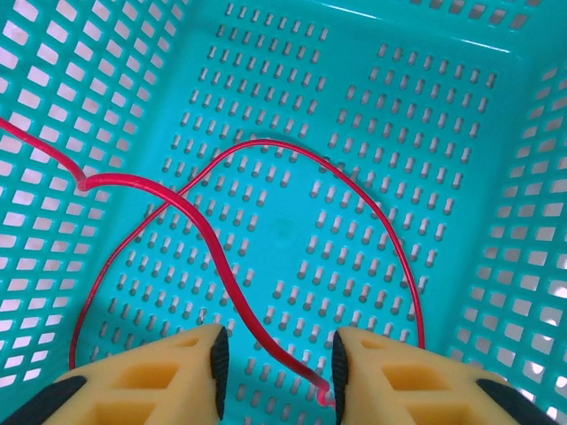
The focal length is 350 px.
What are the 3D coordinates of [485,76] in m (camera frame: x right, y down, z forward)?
(0.116, -0.078, 0.192)

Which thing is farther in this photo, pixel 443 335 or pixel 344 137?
pixel 344 137

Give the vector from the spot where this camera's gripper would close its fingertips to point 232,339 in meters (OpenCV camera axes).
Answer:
(-0.026, 0.036, 0.102)

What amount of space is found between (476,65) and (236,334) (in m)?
0.202

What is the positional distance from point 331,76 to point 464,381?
0.590 ft

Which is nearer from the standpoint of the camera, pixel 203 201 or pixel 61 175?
pixel 61 175

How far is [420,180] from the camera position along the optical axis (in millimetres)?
192

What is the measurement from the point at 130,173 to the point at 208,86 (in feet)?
0.233

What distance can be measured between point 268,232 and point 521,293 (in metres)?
0.122

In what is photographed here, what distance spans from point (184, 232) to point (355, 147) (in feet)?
0.366

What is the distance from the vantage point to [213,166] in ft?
0.665

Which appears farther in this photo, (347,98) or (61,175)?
(347,98)

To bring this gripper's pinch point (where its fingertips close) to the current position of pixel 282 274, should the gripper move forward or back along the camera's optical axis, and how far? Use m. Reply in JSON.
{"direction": "forward", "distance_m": 0.103}

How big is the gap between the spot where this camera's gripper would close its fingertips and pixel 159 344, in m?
0.032

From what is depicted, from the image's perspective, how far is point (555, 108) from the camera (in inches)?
6.33

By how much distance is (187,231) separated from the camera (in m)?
0.208

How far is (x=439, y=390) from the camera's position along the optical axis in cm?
6.2

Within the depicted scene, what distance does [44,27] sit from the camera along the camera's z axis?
0.142 metres

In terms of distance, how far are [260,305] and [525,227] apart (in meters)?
0.135

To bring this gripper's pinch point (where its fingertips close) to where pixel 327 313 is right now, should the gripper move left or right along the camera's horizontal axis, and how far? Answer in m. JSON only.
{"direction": "right", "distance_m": 0.027}

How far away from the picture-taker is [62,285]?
19.2 cm

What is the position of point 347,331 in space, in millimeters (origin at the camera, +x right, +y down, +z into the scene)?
(17, 29, 87)

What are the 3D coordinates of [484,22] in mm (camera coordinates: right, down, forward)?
(109, -102, 182)

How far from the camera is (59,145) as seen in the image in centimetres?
16.5

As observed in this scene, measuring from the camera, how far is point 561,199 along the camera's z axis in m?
0.140
